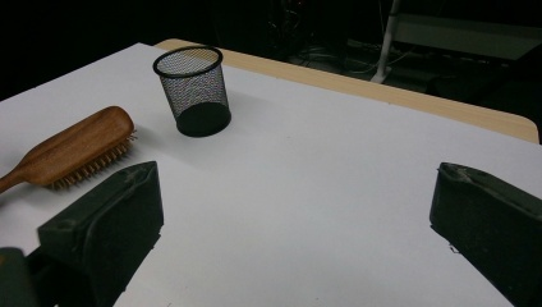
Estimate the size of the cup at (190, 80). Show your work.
True span ≈ 12.4 cm
Edges: (186, 48), (198, 135)
Span in the image = √((198 − 186)² + (135 − 48)²) = 88 px
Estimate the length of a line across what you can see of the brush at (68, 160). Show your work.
True span ≈ 6.3 cm
Edges: (55, 136), (79, 180)
Span in the image = √((79 − 55)² + (180 − 136)²) = 50 px
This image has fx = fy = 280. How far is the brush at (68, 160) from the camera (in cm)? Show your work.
Distance = focal length × true span ÷ span in the image = 280 × 6.3 ÷ 50 = 35.3 cm
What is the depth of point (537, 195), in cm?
29.1
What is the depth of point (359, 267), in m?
0.246
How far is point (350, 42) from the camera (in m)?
1.975
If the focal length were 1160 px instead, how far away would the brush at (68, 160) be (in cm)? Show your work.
Distance = focal length × true span ÷ span in the image = 1160 × 6.3 ÷ 50 = 146.2 cm
